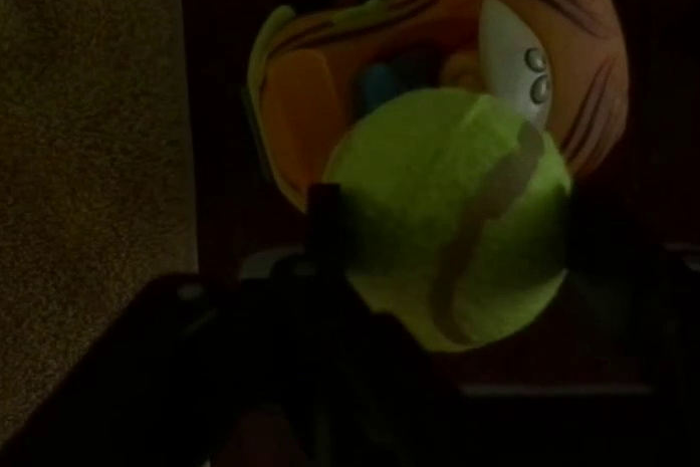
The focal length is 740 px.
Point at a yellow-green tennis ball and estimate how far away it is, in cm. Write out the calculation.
Position in the image: (453, 180)
Edges: (427, 89), (485, 343)
Size in pixels = √((485 − 427)² + (343 − 89)²) = 261 px
Physical size ≈ 5.9 cm
Depth = focal length × physical size / size in pixels = 740 × 5.9 / 261 = 16.7 cm
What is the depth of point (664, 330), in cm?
10.8
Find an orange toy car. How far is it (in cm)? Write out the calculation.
Position in the image: (502, 26)
Edges: (248, 91), (624, 48)
Size in pixels = √((624 − 248)² + (91 − 48)²) = 378 px
Physical size ≈ 11.4 cm
Depth = focal length × physical size / size in pixels = 740 × 11.4 / 378 = 22.3 cm
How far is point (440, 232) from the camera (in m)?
0.157
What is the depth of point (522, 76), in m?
0.203
